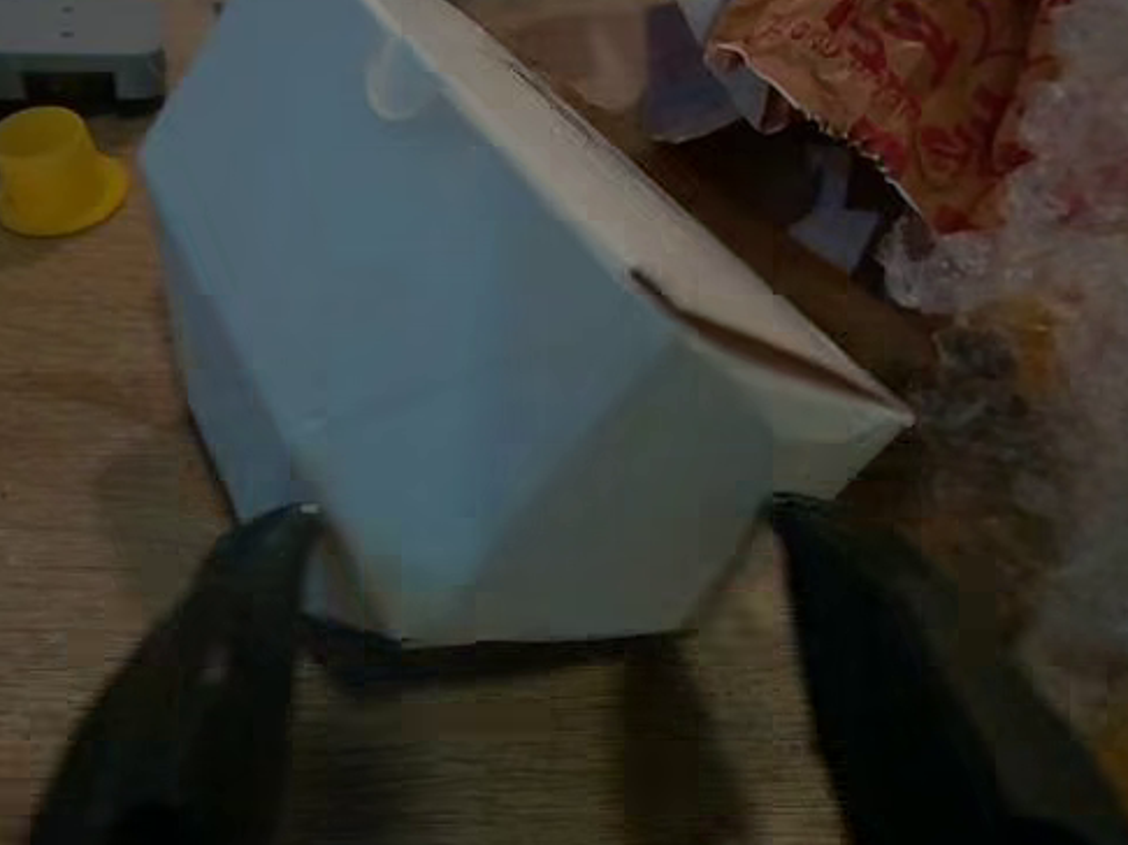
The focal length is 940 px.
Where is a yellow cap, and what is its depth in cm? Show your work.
Position in the image: (61, 186)
Opposite edges: (1, 176), (121, 163)
Span in pixels = √((121 - 1)² + (176 - 163)²) = 121 px
Physical span ≈ 2.7 cm
Distance = focal length × physical span / span in pixels = 940 × 2.7 / 121 = 21.0 cm
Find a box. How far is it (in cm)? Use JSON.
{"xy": [458, 335], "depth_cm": 10.1}
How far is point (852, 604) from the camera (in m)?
0.09
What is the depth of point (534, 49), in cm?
24.7
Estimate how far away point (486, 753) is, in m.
0.13
